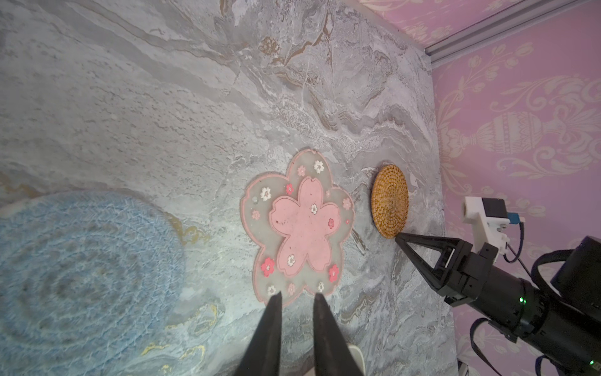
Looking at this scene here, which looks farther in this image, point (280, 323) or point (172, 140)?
point (172, 140)

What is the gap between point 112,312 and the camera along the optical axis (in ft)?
0.418

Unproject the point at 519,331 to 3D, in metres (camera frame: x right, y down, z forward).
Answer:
(0.239, 0.149, 0.228)

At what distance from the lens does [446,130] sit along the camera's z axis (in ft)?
1.701

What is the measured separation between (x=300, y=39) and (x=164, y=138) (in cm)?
17.8

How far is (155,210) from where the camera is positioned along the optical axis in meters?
0.143

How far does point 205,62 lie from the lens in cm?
17.1

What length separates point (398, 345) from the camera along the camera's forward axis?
0.337m

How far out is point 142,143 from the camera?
0.473 feet

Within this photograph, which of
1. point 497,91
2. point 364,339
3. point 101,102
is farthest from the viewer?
point 497,91

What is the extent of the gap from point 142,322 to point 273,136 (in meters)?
0.166

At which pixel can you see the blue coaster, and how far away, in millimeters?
[81, 266], 120 millimeters

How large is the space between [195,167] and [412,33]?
51.4cm

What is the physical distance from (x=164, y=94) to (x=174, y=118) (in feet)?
0.055

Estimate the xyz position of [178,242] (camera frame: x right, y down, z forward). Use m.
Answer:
(-0.085, 0.039, 0.149)

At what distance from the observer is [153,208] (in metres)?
0.142

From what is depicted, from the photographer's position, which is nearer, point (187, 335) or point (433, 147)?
point (187, 335)

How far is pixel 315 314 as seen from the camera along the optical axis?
0.079 meters
